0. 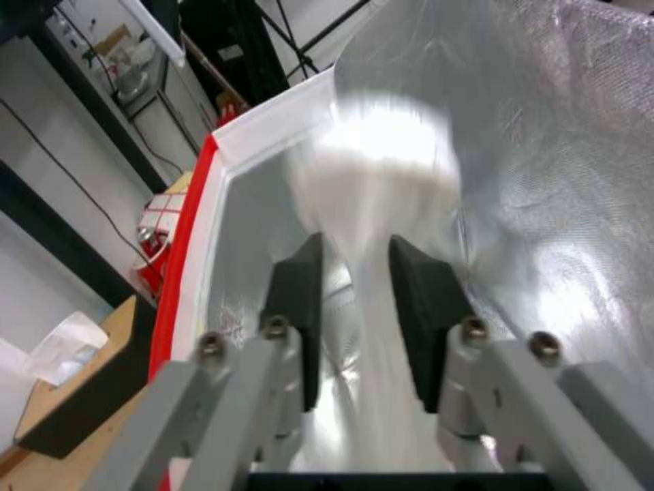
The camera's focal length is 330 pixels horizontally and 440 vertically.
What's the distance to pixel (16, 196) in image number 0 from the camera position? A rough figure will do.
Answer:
61 centimeters.
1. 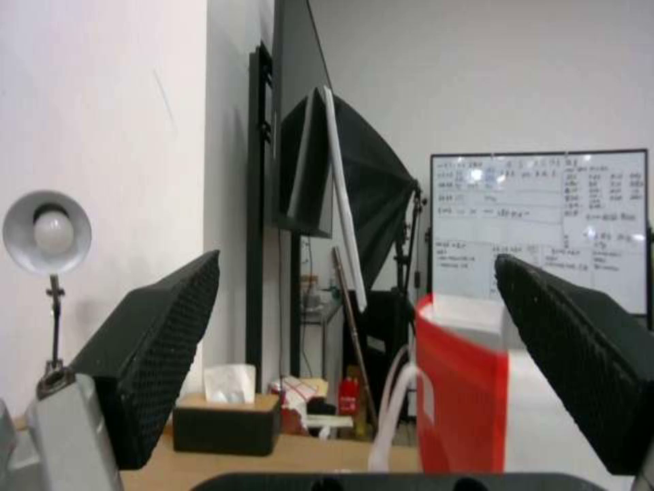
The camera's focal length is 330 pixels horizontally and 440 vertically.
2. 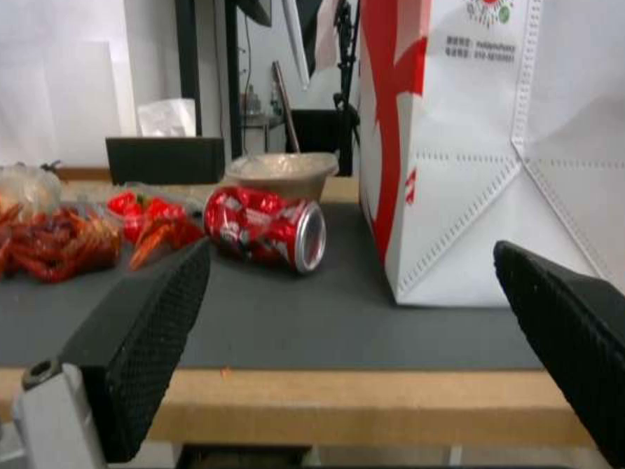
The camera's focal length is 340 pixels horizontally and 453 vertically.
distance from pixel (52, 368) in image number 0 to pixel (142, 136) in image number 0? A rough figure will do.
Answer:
101 centimeters.
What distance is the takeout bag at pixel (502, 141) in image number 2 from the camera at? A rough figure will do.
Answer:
25 centimeters.
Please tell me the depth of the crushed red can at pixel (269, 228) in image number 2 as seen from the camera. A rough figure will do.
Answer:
34 centimeters.
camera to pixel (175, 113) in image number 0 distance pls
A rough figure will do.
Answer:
153 centimeters.
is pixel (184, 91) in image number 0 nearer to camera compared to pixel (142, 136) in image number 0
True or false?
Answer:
False.
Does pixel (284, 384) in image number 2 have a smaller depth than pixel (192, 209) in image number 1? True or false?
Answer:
True.
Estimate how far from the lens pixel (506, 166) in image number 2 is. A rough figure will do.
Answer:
26 centimeters.
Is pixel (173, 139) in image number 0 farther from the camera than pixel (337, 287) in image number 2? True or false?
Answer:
True.
